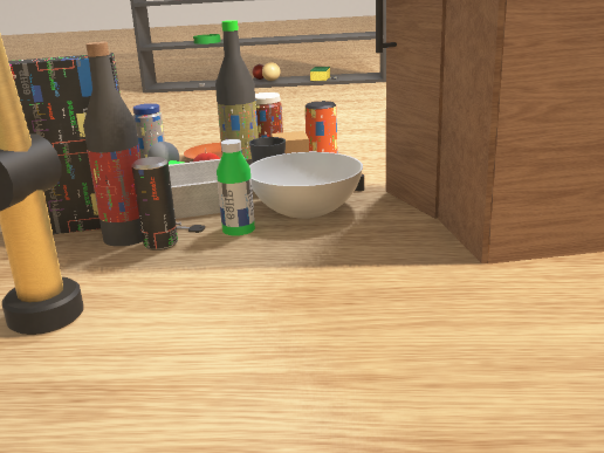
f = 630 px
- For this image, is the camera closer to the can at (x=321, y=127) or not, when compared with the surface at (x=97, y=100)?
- no
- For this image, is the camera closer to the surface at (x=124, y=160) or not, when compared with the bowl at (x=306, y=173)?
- yes
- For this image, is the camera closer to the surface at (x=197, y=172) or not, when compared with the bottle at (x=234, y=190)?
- no
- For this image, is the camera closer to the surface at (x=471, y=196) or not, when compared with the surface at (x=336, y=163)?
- yes
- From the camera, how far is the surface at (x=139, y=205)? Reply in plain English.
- 92.2 centimetres, roughly.
